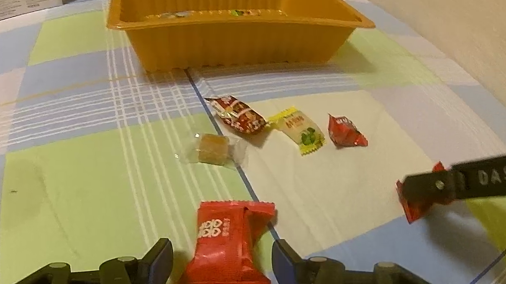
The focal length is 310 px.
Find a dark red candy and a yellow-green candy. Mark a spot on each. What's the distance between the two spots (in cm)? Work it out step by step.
Dark red candy: at (240, 113), depth ~ 23.3 cm
Yellow-green candy: at (300, 130), depth ~ 23.3 cm
Difference across the image ~ 4.8 cm
Depth difference = 23.3 - 23.3 = 0.0 cm
Straight-line distance = sqrt(difference across the image**2 + depth difference**2) = sqrt(4.8**2 + 0.0**2) = 4.8 cm
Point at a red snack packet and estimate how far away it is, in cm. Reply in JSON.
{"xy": [226, 252], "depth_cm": 15.4}
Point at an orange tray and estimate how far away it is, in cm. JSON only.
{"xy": [231, 43], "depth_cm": 28.2}
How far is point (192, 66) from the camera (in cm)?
30.2
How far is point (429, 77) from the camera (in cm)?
35.3
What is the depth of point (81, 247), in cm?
17.0
